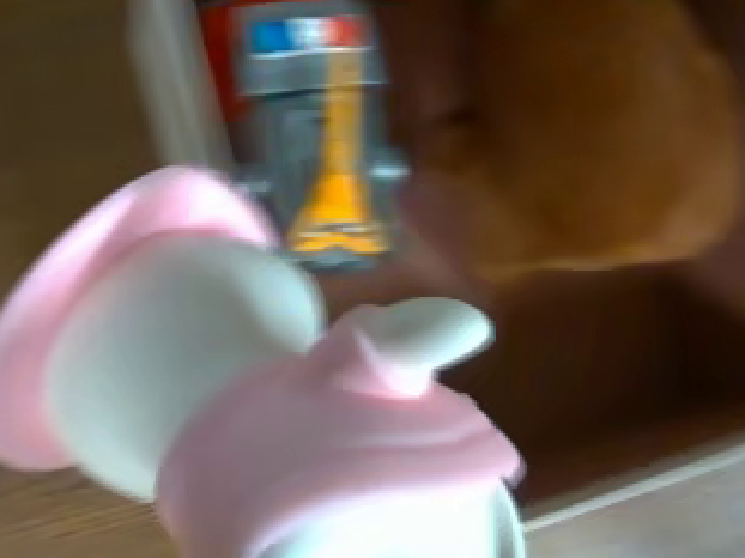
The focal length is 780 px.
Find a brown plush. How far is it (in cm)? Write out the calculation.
Pixel: (592, 159)
Edge pixels: (446, 139), (735, 98)
Size in pixels = √((735 - 446)² + (139 - 98)²) = 292 px
Real size ≈ 10.2 cm
Distance from the camera = focal length · real size / size in pixels = 780 · 10.2 / 292 = 27.2 cm
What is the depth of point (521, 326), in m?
0.32
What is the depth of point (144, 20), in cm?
29.4
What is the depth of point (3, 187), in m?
0.28
